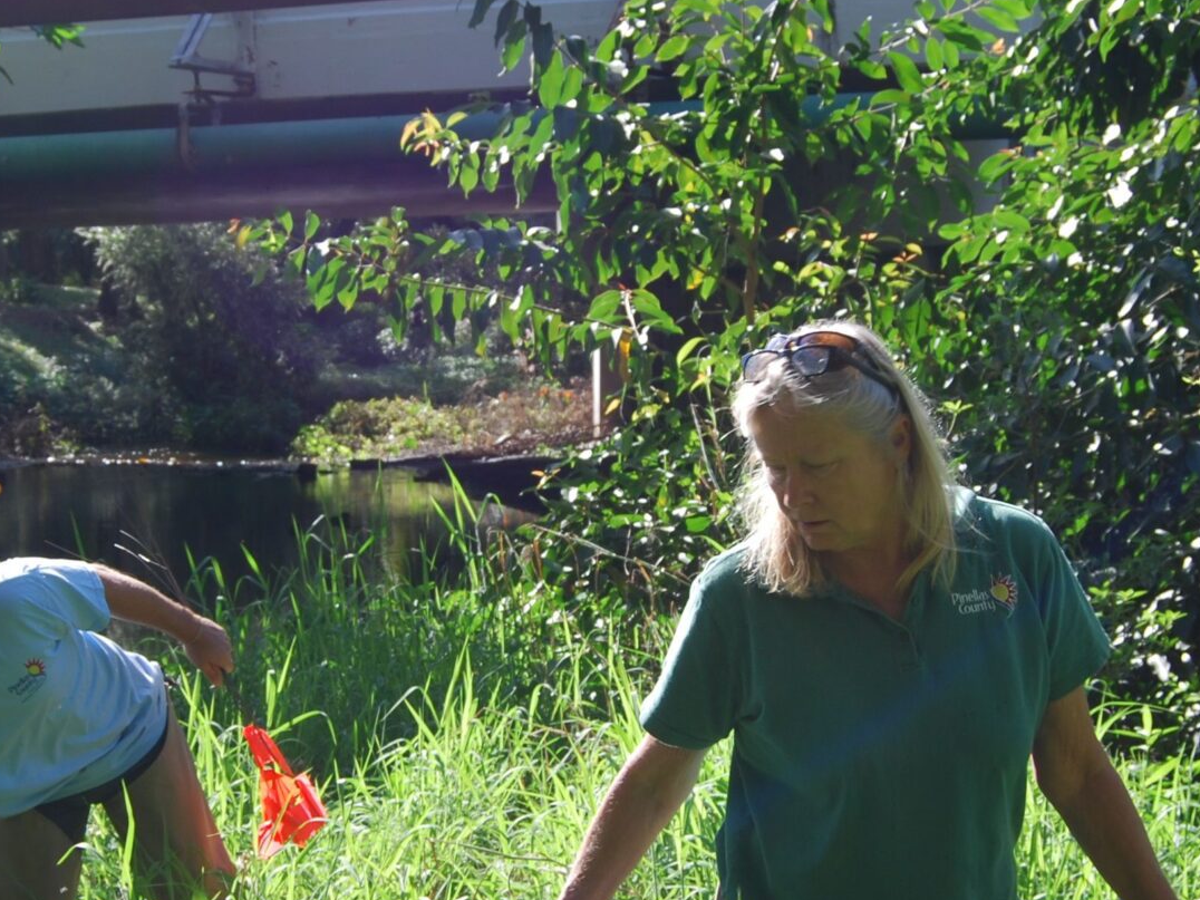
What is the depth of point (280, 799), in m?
5.37
